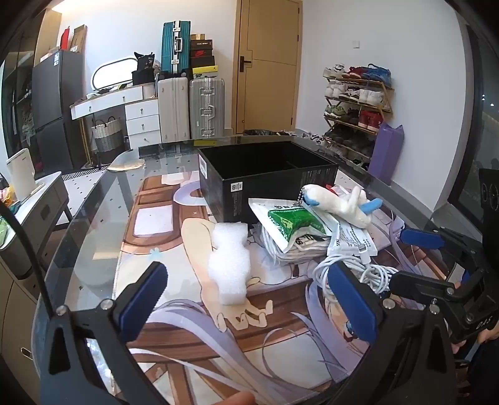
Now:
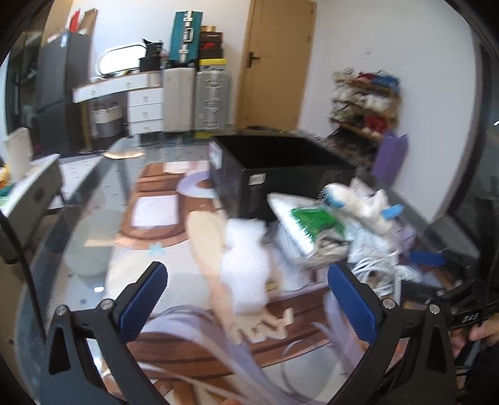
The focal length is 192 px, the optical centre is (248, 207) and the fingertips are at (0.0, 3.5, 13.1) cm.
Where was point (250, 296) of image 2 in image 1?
[234, 290]
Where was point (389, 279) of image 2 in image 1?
[362, 274]
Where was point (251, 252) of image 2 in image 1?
[234, 251]
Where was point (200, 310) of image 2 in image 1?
[191, 303]
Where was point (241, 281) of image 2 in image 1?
[225, 278]
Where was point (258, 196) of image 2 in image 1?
[239, 202]
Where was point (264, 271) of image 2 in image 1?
[246, 268]
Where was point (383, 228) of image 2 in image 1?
[361, 222]
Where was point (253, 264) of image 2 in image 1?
[235, 262]
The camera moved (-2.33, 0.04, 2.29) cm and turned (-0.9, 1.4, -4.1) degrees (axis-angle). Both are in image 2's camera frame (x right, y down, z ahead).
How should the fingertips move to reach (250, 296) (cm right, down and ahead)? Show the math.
In image 1: (234, 290)
Lens distortion: too large to triangulate
Depth by eye ≈ 12.6 cm
Right of the camera ≈ 0.2 cm
Down from the camera ≈ 6.3 cm
Offset = (right, down, depth) - fingertips = (0.2, 6.3, 12.6) - (0.0, 3.5, 13.1) = (0.2, 2.8, -0.5) cm
Would the fingertips close on that exact spot? no
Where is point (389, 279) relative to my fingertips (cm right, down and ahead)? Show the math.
In image 1: (362, 274)
Lens distortion: too large to triangulate
Depth by eye ≈ 13.8 cm
Right of the camera ≈ 13.6 cm
Down from the camera ≈ 7.0 cm
Offset = (right, down, depth) - fingertips = (13.6, 7.0, 13.8) - (0.0, 3.5, 13.1) = (13.6, 3.5, 0.7) cm
Would the fingertips close on that exact spot? no
